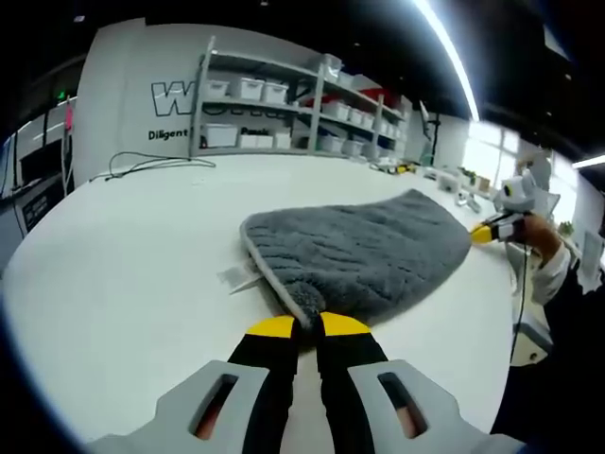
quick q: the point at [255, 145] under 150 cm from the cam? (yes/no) no
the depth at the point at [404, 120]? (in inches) 157.0 in
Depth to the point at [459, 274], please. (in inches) 7.6 in
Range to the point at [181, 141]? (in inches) 80.4 in
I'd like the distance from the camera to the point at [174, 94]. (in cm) 168.0 cm
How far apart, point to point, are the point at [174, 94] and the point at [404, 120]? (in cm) 474.5 cm
